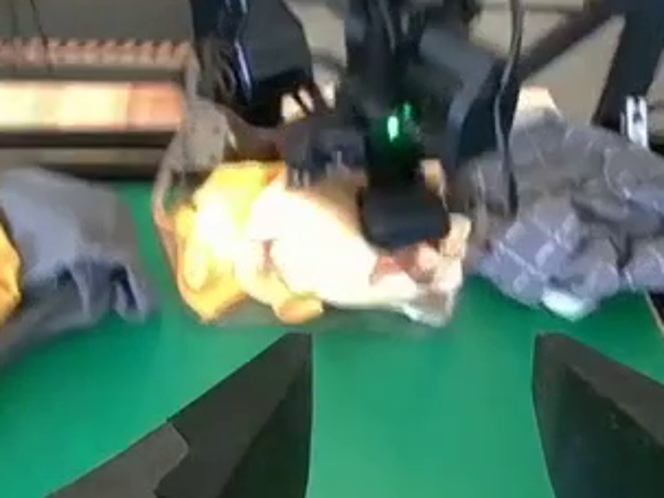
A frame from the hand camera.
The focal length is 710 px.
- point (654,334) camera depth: 60.8 centimetres.
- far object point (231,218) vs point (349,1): Point (231,218).
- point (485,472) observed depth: 51.2 centimetres.
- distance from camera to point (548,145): 67.4 centimetres.
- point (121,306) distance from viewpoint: 58.8 centimetres.
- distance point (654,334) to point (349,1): 38.8 centimetres.
